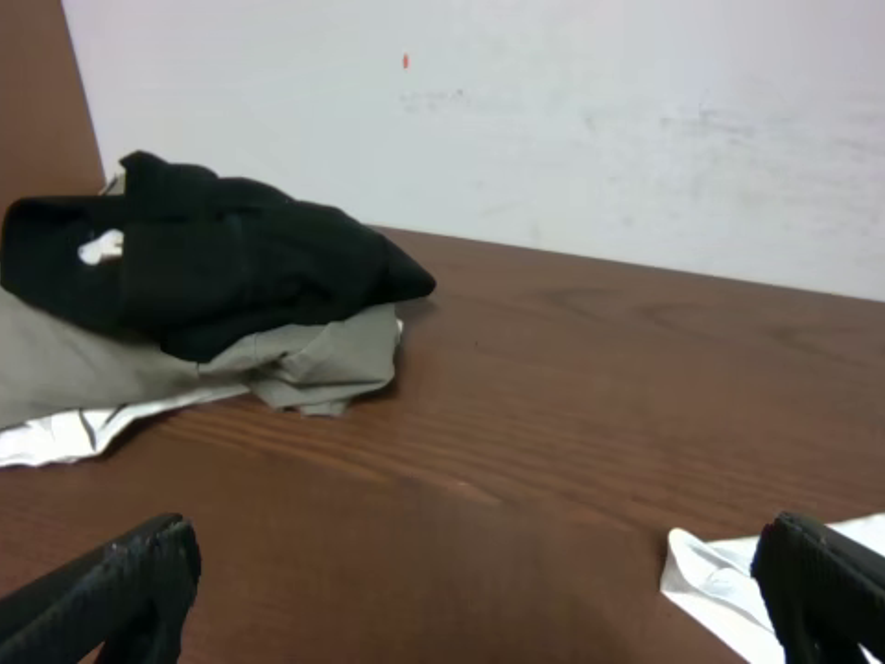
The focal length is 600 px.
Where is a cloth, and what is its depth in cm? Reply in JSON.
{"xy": [246, 260], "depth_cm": 34.1}
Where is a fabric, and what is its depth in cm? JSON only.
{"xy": [28, 367], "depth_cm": 32.0}
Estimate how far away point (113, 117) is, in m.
0.646
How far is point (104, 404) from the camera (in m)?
0.336
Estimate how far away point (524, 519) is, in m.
0.317
